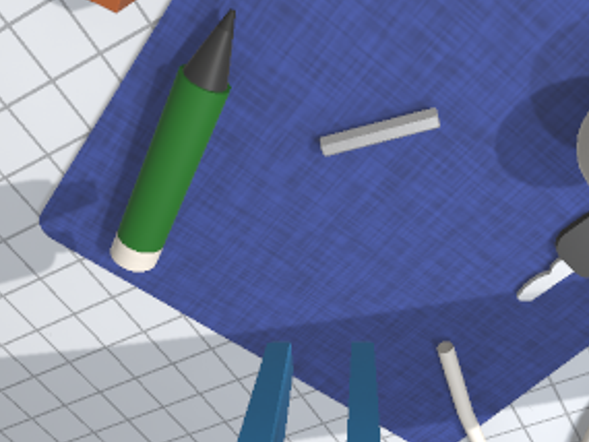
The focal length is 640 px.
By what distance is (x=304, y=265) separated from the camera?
0.821ft

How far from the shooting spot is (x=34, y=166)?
9.60 inches

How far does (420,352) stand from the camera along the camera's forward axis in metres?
0.267

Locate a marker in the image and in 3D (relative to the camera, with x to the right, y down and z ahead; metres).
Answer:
(176, 149), at (-0.037, -0.023, 0.211)

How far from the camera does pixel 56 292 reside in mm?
276

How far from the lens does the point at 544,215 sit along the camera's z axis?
225mm

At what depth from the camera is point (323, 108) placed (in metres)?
0.214

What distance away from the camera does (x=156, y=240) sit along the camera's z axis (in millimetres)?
234

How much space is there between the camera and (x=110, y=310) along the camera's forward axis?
27.8 centimetres

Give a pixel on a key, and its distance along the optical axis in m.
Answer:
(585, 250), 0.227 m
